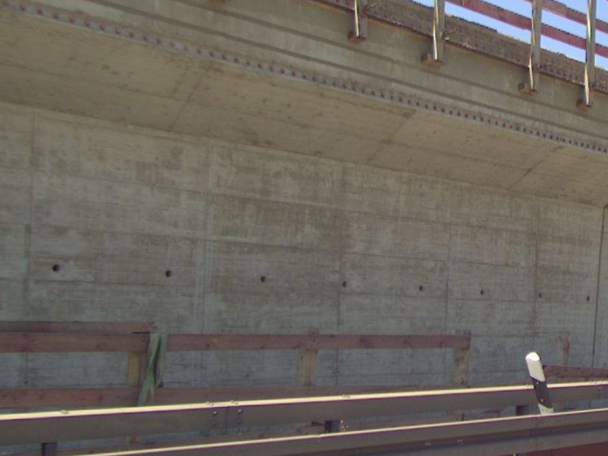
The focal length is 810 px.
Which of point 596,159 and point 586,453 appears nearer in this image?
point 586,453

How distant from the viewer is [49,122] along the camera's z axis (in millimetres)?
8596

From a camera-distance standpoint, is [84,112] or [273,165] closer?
[84,112]

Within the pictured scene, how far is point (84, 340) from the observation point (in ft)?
22.7

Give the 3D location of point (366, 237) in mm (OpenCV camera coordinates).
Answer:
(799, 109, 10362)

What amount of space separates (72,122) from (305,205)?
2668 mm

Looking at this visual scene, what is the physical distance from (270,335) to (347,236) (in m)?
1.56

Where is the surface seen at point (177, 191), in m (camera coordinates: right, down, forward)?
(-1.30, -0.36, 9.18)

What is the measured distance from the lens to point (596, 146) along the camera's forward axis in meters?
11.2

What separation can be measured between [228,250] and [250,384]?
1.50 m

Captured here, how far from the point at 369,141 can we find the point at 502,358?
378 centimetres

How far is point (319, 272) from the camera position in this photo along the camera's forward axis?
32.8 ft

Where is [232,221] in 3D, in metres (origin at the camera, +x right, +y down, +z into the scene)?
(-0.76, -0.05, 9.48)

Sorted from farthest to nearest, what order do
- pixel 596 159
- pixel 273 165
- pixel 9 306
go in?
pixel 596 159, pixel 273 165, pixel 9 306

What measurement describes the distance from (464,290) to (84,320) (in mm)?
5727

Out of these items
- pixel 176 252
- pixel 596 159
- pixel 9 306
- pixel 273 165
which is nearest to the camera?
pixel 9 306

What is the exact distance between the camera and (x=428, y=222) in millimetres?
10896

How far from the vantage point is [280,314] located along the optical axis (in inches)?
383

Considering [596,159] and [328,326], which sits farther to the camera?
[596,159]

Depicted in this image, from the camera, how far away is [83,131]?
28.7 feet

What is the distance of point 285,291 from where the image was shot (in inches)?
385

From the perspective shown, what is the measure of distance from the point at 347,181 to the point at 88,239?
10.4 ft

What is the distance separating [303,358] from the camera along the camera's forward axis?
9860 mm
